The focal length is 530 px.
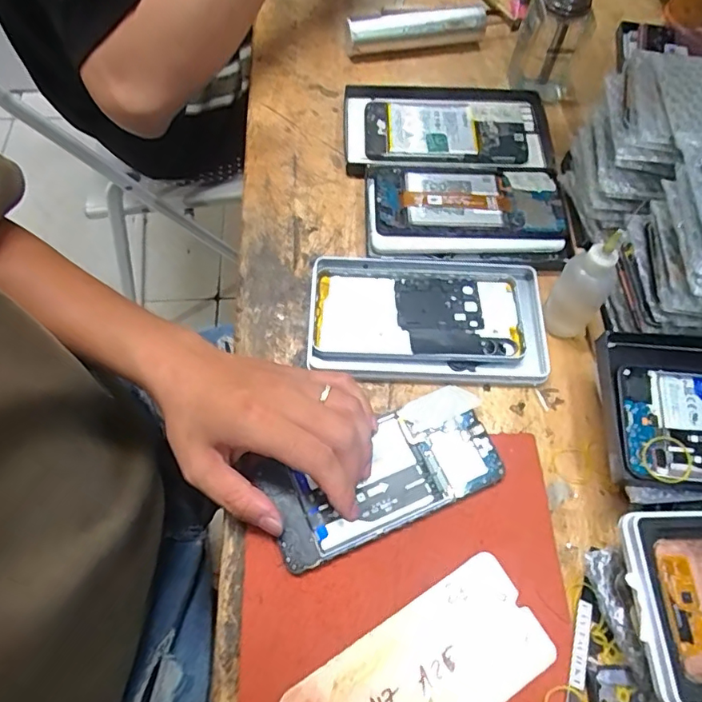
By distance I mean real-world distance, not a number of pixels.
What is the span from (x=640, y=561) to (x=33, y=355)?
381mm

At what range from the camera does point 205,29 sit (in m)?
0.43

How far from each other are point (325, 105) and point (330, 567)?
41.2 centimetres

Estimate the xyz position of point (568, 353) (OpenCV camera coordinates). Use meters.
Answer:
(0.171, 0.002, 0.416)

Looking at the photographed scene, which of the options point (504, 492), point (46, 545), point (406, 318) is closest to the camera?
point (46, 545)

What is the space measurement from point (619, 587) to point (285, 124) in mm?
457

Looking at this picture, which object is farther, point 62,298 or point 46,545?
point 62,298

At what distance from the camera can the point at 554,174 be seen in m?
0.47

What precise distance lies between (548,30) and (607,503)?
1.348 feet

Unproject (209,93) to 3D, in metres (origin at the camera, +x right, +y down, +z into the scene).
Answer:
(-0.184, -0.333, 0.686)

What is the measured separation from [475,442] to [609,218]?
21.0 cm

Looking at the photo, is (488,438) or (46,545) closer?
(46,545)

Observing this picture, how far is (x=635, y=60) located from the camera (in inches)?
15.74

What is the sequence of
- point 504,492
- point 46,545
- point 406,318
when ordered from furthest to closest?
point 406,318
point 504,492
point 46,545

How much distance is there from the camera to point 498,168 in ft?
1.55

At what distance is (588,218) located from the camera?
429 millimetres

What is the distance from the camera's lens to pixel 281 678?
12.28 inches

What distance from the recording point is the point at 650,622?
295 millimetres

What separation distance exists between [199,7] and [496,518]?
449mm

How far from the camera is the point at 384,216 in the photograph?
0.43 m

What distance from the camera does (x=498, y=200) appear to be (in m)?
0.45

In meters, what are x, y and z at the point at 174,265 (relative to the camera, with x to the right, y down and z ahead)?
(-0.419, -0.204, 1.258)
